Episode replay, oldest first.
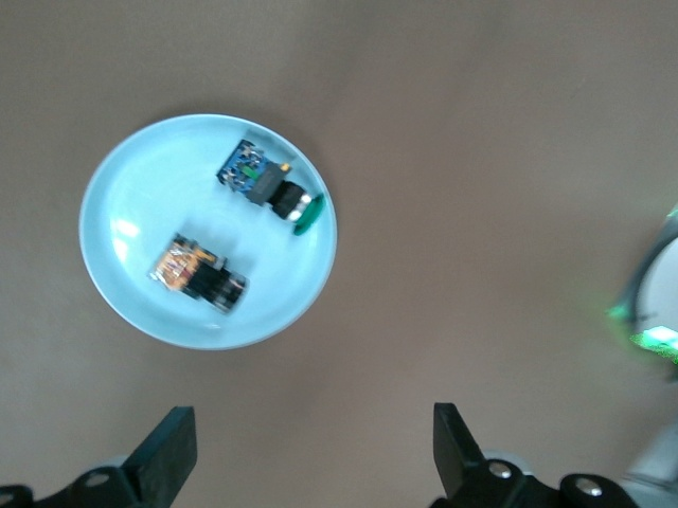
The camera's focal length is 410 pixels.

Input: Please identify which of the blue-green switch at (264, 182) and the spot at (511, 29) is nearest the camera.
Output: The blue-green switch at (264, 182)
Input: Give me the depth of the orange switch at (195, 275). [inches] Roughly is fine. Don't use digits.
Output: Twelve inches
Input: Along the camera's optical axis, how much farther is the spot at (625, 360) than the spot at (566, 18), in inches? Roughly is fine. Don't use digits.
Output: Seven inches
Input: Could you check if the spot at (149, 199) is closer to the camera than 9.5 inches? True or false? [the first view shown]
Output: False
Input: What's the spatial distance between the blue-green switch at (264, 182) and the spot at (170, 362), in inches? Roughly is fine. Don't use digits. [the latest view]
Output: Seven inches
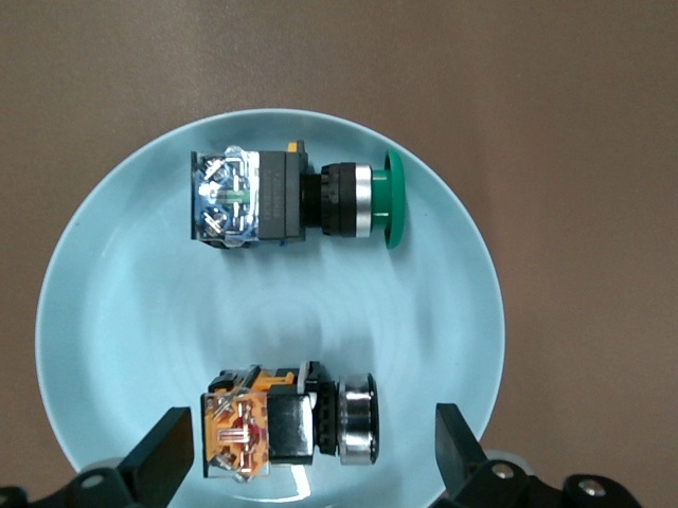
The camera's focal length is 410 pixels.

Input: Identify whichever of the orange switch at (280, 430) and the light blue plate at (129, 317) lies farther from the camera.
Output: The light blue plate
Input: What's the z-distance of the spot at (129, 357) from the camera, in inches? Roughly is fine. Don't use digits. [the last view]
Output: Seven inches
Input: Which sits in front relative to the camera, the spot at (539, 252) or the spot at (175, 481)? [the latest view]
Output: The spot at (175, 481)
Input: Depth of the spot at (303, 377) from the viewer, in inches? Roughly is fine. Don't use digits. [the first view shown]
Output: Sixteen inches
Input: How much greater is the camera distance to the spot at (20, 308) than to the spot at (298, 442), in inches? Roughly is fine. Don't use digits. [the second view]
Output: One inch
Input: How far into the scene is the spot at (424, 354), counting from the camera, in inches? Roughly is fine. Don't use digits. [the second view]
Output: Seven inches
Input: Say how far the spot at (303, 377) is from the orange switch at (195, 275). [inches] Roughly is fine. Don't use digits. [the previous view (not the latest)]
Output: Six inches
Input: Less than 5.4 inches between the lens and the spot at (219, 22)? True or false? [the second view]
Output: False
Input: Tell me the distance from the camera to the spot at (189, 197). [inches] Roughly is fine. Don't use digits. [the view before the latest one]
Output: Twelve inches
